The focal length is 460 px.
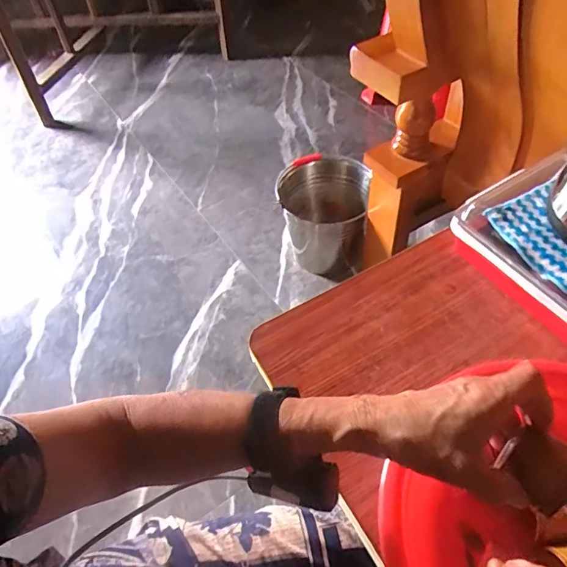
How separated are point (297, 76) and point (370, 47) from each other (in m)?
1.206

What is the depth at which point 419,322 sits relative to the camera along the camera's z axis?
59.6cm

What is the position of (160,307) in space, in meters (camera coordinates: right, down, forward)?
(-0.334, 0.064, 1.237)

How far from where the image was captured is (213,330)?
3.810 ft

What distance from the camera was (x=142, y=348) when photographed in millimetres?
1156

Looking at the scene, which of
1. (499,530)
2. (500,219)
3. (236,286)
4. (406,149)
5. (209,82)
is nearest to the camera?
(499,530)

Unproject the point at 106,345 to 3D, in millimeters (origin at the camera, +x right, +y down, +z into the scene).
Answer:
(-453, 158, 1162)

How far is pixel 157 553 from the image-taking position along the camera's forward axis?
46.0 centimetres

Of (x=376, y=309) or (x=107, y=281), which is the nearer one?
(x=376, y=309)

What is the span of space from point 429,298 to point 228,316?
68.8 centimetres

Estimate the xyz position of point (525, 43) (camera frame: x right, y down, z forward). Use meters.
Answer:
(0.322, -0.320, 0.607)

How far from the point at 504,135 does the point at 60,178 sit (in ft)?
5.303

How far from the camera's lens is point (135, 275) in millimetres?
1349

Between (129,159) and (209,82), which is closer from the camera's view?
(129,159)

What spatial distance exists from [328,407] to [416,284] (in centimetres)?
35.9

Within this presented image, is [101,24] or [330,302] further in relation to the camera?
[101,24]

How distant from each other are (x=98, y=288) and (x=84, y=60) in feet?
4.562

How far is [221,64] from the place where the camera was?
2.134m

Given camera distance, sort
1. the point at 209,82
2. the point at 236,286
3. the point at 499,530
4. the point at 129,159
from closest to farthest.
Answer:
the point at 499,530 < the point at 236,286 < the point at 129,159 < the point at 209,82

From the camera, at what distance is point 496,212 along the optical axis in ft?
1.880

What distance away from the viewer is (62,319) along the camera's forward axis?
125.1cm

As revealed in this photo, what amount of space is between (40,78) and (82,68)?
0.208 meters

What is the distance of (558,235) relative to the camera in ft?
1.803
